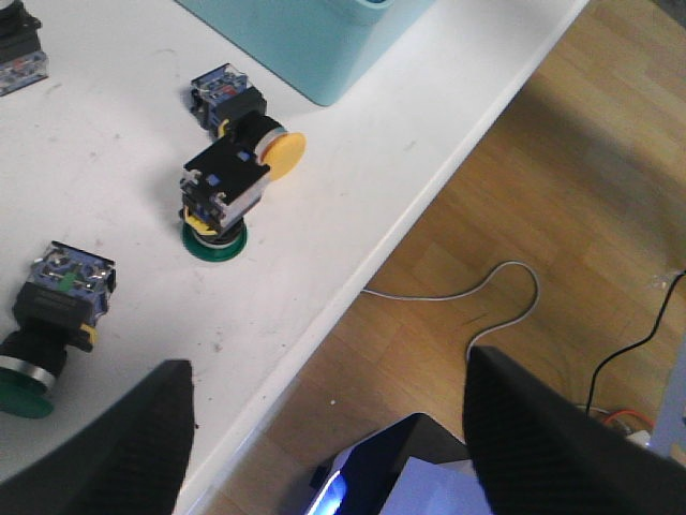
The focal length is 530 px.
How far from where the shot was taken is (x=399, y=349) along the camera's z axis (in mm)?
1250

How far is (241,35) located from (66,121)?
134 mm

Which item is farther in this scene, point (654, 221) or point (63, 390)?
point (654, 221)

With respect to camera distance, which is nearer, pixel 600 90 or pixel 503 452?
pixel 503 452

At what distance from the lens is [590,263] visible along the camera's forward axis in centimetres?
157.3

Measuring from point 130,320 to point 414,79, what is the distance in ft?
0.951

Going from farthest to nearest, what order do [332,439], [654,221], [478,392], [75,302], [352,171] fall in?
[654,221], [332,439], [352,171], [75,302], [478,392]

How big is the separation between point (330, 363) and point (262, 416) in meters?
0.884

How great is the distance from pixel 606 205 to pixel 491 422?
1.791 metres

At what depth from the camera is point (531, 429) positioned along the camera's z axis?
3.54 inches

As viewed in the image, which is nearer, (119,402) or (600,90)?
(119,402)

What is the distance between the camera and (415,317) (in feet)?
4.275

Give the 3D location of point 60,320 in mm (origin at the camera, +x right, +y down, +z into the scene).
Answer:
(-126, 38, 239)

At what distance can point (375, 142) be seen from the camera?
1.329 ft

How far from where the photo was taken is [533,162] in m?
1.670

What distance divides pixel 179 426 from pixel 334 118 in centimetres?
32.4

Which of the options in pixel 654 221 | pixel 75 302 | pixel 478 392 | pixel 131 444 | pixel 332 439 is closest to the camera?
pixel 131 444

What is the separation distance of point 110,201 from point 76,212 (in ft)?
0.066

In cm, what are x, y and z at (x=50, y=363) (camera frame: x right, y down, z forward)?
(-13.0, 5.6, 23.8)

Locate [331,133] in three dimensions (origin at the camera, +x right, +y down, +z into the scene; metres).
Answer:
(-0.008, -0.077, 0.397)

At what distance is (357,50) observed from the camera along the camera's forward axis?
0.335 meters

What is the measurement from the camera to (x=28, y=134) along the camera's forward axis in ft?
1.080

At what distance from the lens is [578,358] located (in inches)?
55.72
